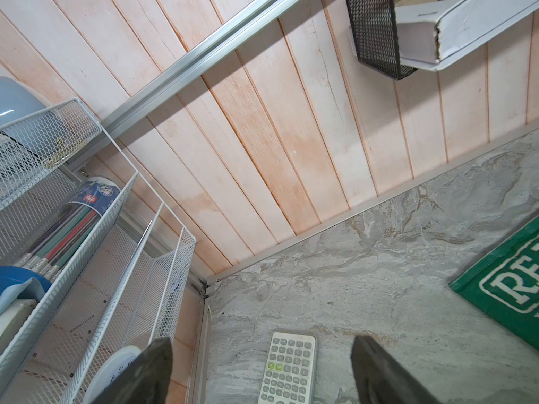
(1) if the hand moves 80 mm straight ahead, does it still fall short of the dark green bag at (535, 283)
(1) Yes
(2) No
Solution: 1
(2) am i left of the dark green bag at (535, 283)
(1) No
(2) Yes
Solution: 2
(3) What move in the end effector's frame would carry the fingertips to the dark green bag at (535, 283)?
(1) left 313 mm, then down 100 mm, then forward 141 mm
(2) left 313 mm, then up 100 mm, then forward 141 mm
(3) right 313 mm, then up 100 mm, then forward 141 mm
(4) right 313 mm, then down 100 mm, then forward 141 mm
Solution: 4
